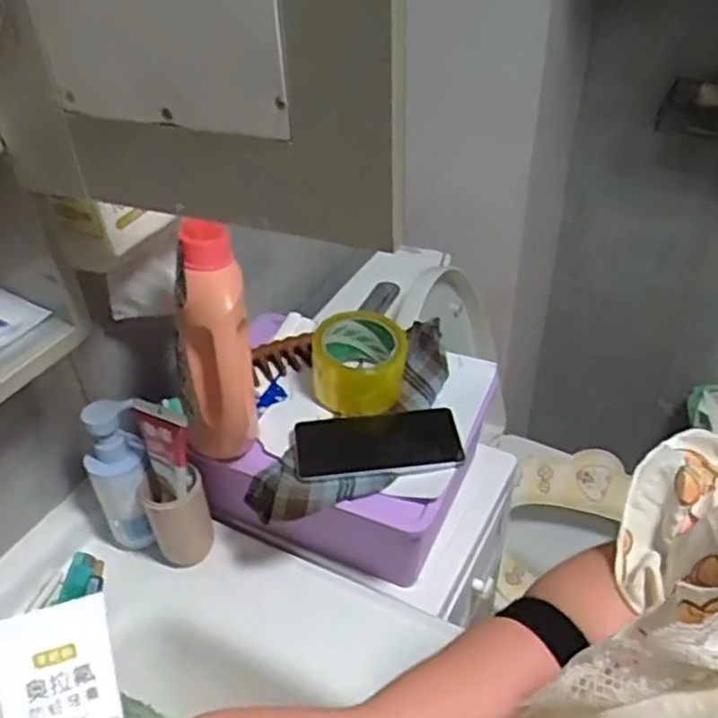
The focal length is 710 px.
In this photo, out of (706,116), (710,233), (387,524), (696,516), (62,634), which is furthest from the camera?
(710,233)

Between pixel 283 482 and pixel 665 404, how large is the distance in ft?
3.996

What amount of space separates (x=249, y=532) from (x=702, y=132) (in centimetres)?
103.5

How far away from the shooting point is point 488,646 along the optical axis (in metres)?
0.335

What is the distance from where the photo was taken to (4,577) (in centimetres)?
70.5

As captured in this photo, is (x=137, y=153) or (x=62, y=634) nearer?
(x=62, y=634)

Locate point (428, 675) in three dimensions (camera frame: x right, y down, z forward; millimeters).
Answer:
(31, 143, 321)

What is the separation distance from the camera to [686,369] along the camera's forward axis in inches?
60.08

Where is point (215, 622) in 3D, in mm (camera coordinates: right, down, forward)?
(-142, 262, 705)

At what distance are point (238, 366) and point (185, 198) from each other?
0.231m

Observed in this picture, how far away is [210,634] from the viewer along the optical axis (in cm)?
69.8

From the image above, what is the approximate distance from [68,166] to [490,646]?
373 mm

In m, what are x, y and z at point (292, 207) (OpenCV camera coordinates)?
(-0.038, -0.086, 0.404)

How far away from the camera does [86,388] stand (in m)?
0.748

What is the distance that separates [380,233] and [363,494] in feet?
1.104

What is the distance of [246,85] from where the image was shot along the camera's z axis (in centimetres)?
36.6

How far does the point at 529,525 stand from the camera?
4.549ft

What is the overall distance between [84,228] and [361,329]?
12.43 inches

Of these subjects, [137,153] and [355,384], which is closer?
[137,153]

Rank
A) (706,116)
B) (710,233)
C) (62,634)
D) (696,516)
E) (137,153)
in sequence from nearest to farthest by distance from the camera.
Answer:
1. (62,634)
2. (696,516)
3. (137,153)
4. (706,116)
5. (710,233)

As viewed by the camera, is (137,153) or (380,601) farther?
(380,601)

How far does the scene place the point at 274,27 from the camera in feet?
1.110

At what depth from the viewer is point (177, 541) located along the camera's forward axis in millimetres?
717
